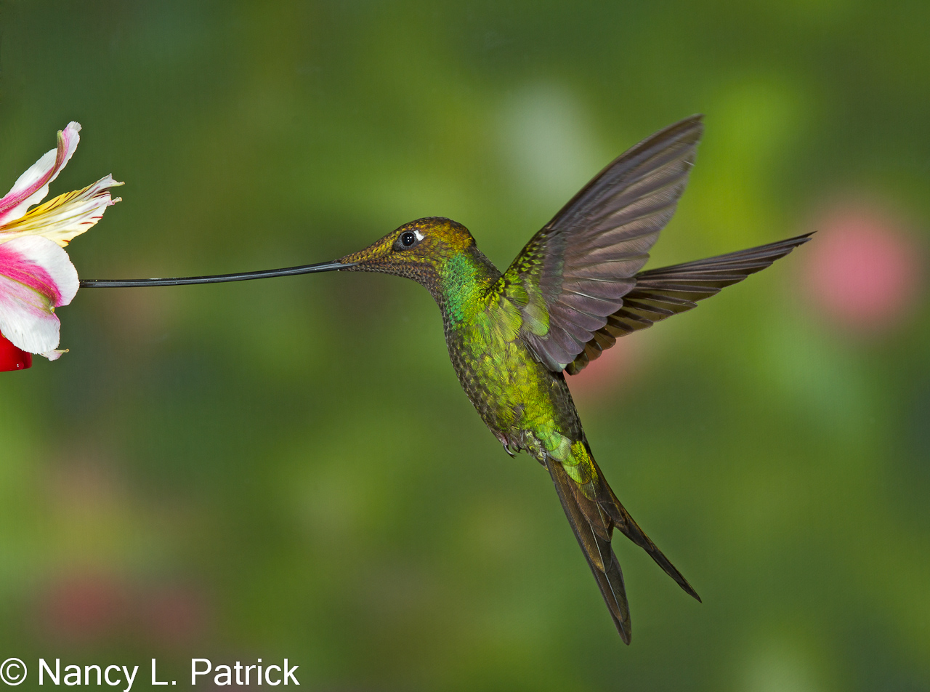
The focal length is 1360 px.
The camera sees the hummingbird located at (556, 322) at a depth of forty-one centimetres.
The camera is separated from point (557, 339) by forty-one centimetres.
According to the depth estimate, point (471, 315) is forty-two centimetres from the camera.
